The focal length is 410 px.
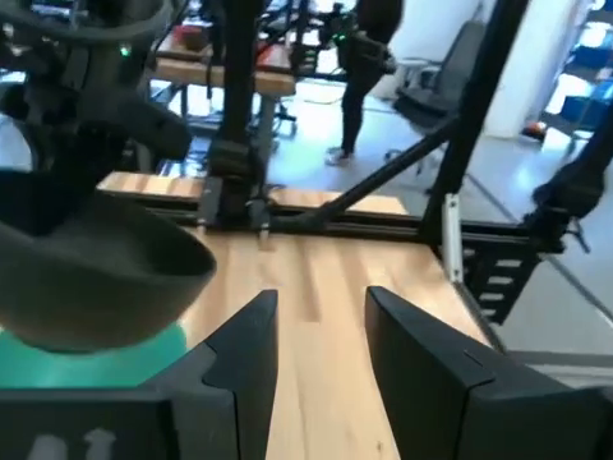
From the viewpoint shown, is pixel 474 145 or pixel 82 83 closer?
pixel 82 83

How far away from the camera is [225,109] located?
1.998 feet

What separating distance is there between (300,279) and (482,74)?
40.9 cm

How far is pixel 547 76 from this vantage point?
4.561 m

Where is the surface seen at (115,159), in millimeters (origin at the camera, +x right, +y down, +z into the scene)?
(-134, -50, 281)

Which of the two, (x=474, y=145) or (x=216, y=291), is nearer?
(x=216, y=291)

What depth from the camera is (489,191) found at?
11.208 feet

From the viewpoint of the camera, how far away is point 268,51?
90.41 inches

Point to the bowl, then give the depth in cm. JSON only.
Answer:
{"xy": [74, 267], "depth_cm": 17.6}

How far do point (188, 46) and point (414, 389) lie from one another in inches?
92.24

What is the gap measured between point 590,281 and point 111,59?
2866 millimetres

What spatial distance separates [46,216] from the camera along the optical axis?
0.271m

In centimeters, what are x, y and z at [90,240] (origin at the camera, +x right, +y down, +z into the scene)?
(-15.7, 0.8, 28.9)

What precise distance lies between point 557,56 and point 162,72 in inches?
172.31

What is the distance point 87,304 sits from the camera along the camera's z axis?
0.604 feet

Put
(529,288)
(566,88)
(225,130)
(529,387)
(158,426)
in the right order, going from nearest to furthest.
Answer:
(158,426)
(529,387)
(225,130)
(529,288)
(566,88)

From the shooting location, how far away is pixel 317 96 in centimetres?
496.0

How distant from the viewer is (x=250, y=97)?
0.606 meters
